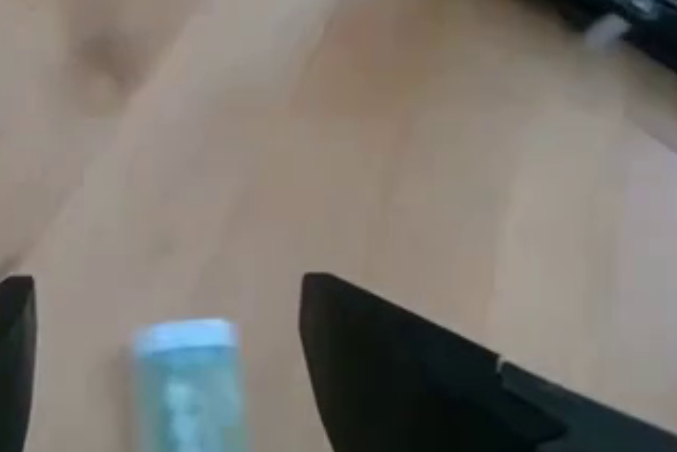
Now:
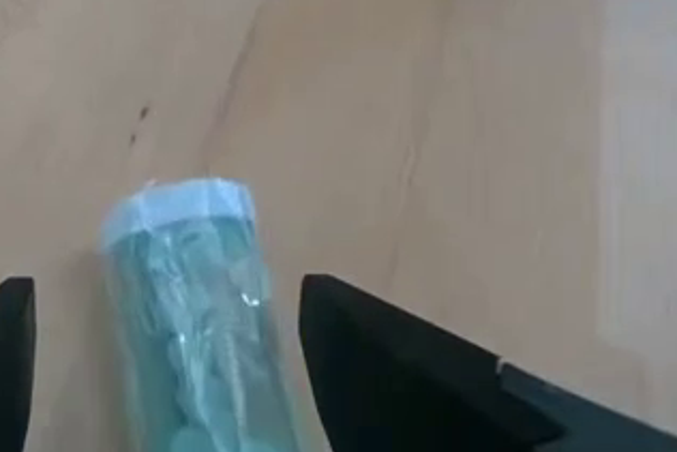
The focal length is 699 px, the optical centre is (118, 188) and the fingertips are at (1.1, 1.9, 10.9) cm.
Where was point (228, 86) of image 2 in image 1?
[230, 228]
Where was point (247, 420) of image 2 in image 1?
out of view
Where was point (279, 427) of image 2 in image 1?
out of view
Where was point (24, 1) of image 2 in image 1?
[89, 154]
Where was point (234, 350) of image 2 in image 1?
[216, 438]
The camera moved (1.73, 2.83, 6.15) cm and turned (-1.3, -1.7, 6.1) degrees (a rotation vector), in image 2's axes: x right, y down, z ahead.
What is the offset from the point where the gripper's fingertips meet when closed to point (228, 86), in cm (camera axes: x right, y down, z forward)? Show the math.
In image 1: (230, 228)
Lens distortion: small
Without the rotation = (230, 228) rotated by (1.3, 1.7, -6.1) degrees = (254, 199)
Parallax in y = 199 − 86 = 113 px
Pixels from centre = 199 − 188 = 11 px
Depth = (focal length × move down − pixels from centre × move ahead) ÷ parallax = (699 × 2.83 − 11 × 6.15) ÷ 113 = (1978.17 − 67.65) ÷ 113 = 1910.52 ÷ 113 = 16.9 cm
Right of the camera = (x − centre x) × depth ÷ focal length = (228 − 118) × 16.9 ÷ 699 = 2.7 cm
Down from the camera = (y − centre y) × depth ÷ focal length = (86 − 188) × 16.9 ÷ 699 = -2.5 cm
From the fingertips = (right, down, depth) − fingertips = (2.7, -2.5, 16.9) − (1.1, 1.9, 10.9) = (1.6, -4.4, 6.0) cm
If I closed now, would that point be between the fingertips? no
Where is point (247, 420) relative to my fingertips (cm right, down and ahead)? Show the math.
In image 1: out of view, so can't triangulate
Depth by eye ≈ 10.9 cm
Right of the camera = (x − centre x) × depth ÷ focal length = (247 − 118) × 10.9 ÷ 699 = 2.0 cm
Down from the camera = (y − centre y) × depth ÷ focal length = (420 − 188) × 10.9 ÷ 699 = 3.6 cm
From the fingertips = (right, down, depth) − fingertips = (2.0, 3.6, 10.9) − (1.1, 1.9, 10.9) = (0.9, 1.7, 0.0) cm
If I closed now, would that point be between the fingertips? maybe
